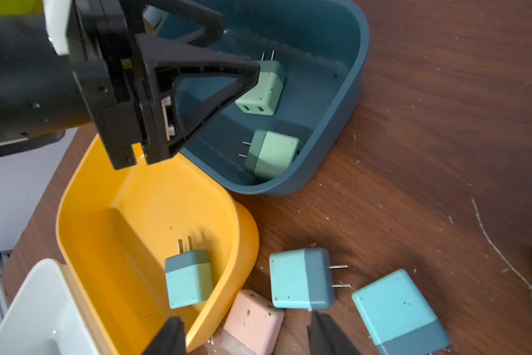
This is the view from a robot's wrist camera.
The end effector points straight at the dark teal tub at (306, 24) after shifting 6 centimeters right and 10 centimeters up.
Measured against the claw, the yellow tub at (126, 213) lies left.
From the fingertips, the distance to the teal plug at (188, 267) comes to 16 centimeters.
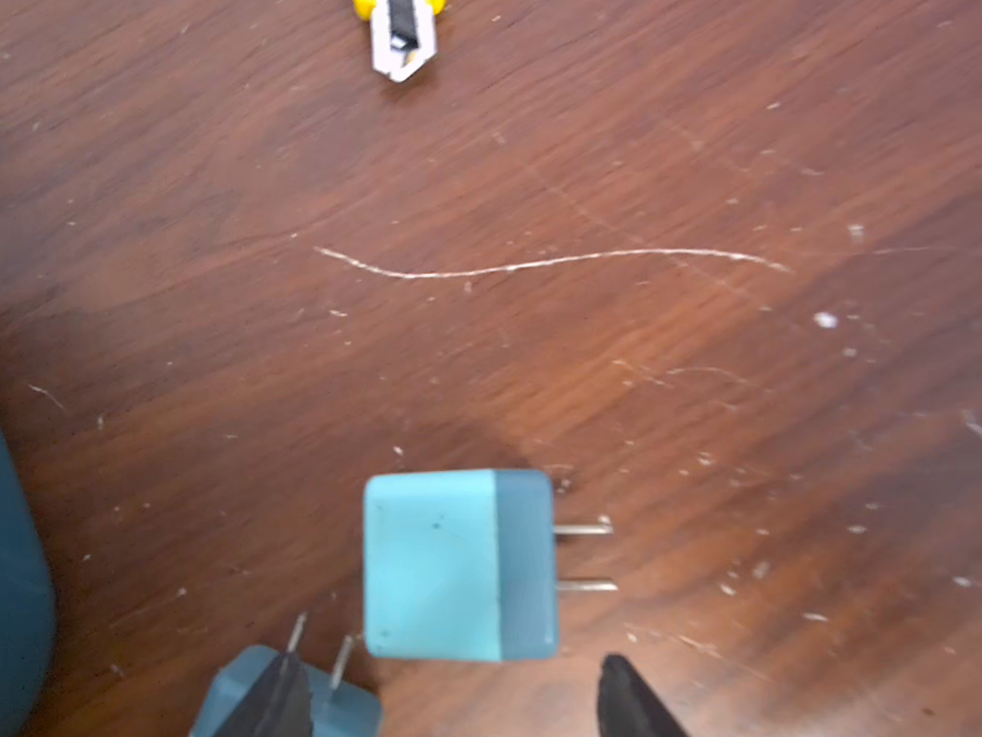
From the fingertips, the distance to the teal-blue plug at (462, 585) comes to 3 centimeters.
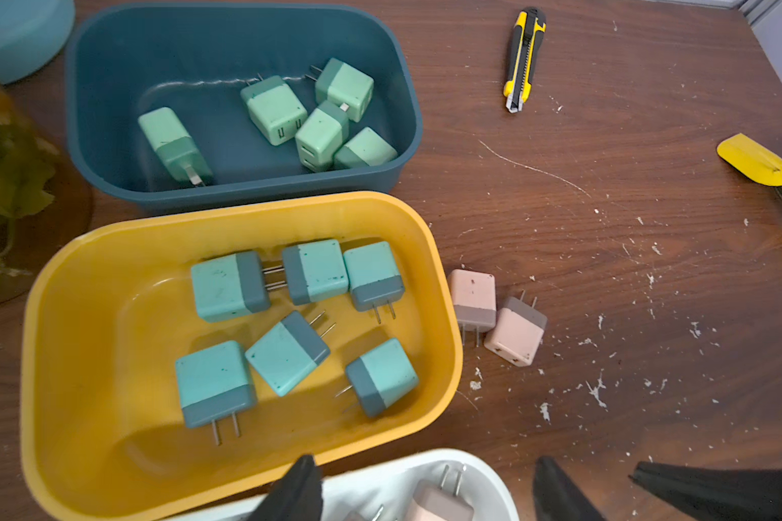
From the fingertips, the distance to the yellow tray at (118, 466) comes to 24 centimeters.
